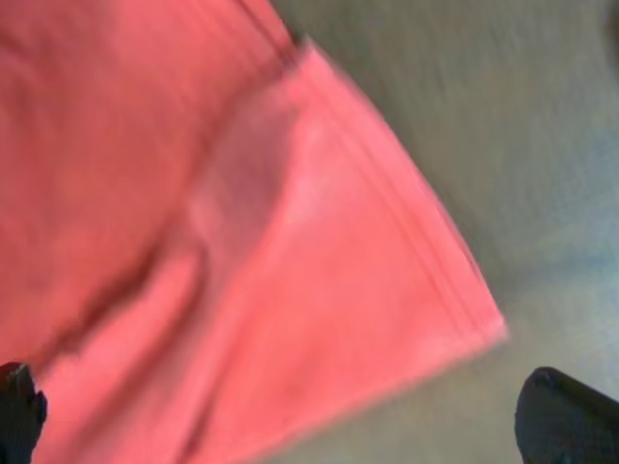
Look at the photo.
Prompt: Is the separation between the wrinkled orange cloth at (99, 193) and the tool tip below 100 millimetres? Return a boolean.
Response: False

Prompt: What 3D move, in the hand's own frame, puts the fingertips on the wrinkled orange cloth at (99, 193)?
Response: 82 millimetres to the left; 23 millimetres down; 143 millimetres forward

